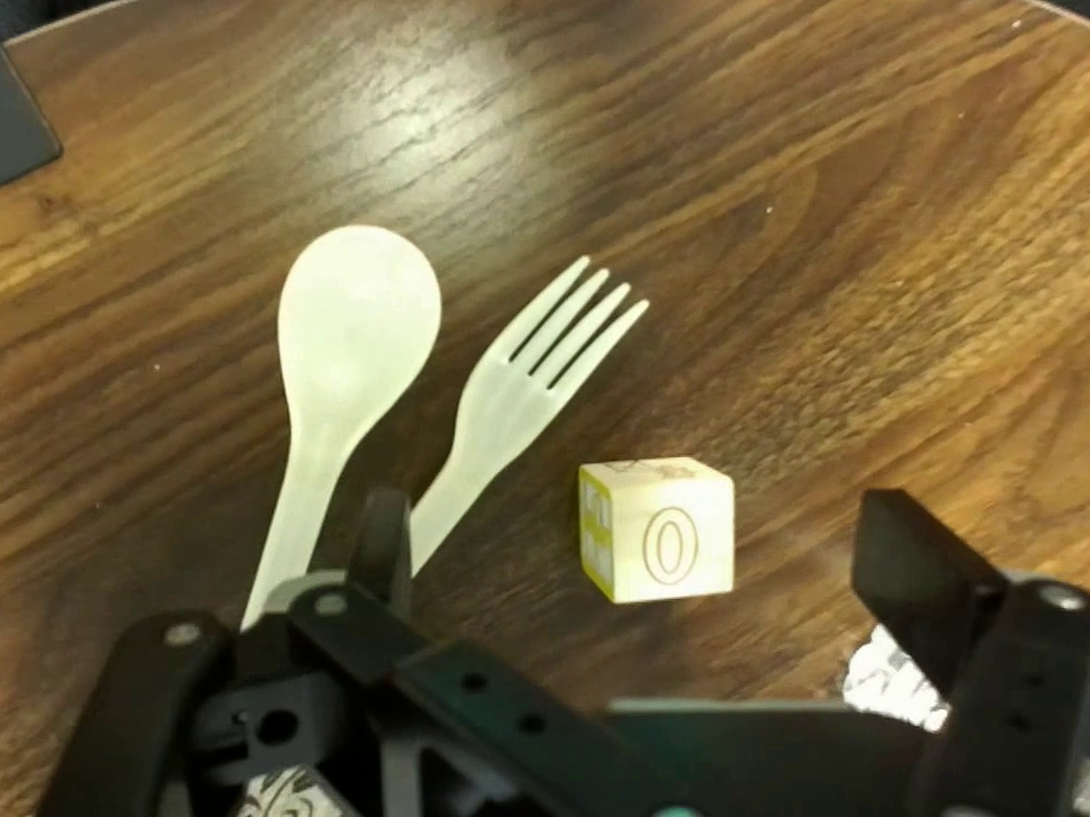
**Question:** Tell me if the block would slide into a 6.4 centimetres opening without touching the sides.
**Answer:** Yep.

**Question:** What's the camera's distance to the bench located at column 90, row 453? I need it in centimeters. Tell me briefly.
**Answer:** The bench sits 20.3 centimetres from the camera.

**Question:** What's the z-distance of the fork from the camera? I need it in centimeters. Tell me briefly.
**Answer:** The depth of the fork is 21.2 centimetres.

